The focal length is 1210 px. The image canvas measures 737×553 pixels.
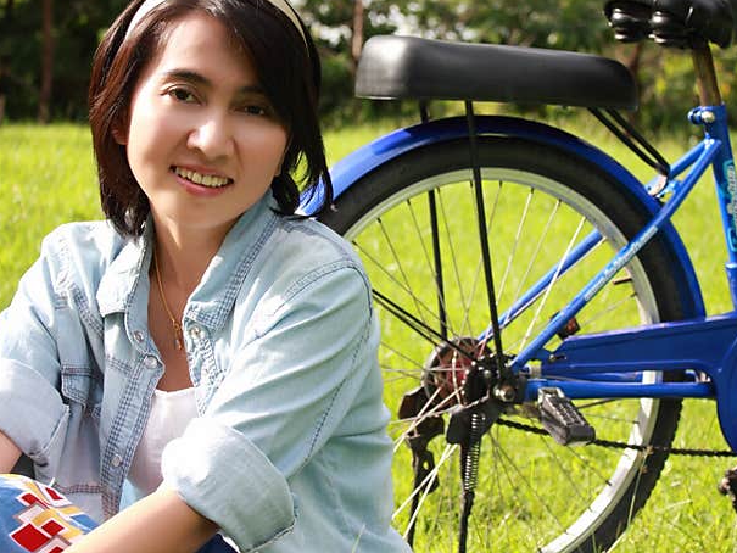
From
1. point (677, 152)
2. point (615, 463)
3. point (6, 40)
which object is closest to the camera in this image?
point (615, 463)

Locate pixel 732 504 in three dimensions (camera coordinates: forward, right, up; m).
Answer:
(2.40, 0.73, -0.46)

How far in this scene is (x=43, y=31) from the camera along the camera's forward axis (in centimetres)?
1513

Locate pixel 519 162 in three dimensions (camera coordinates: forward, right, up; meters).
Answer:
(2.22, 0.28, 0.21)

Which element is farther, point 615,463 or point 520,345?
point 615,463

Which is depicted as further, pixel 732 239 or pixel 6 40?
pixel 6 40

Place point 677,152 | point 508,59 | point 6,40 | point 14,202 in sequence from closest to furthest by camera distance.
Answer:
point 508,59 < point 14,202 < point 677,152 < point 6,40

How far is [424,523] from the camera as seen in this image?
2.61m

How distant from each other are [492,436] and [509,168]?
0.60 metres

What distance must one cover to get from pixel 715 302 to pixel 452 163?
2532mm

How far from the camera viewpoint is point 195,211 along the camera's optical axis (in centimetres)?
158

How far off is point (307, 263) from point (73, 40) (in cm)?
1519

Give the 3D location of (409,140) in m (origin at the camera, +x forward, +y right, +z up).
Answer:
(2.15, 0.07, 0.24)

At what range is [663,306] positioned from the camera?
93.2 inches

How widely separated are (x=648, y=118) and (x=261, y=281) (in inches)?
619

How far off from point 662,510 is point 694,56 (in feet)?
3.18

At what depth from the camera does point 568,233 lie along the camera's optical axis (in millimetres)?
5075

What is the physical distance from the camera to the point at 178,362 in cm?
170

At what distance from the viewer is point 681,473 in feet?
9.49

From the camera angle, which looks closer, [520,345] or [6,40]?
[520,345]

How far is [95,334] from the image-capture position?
171 centimetres

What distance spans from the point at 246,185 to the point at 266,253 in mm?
96

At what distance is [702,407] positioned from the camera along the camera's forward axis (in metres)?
3.39
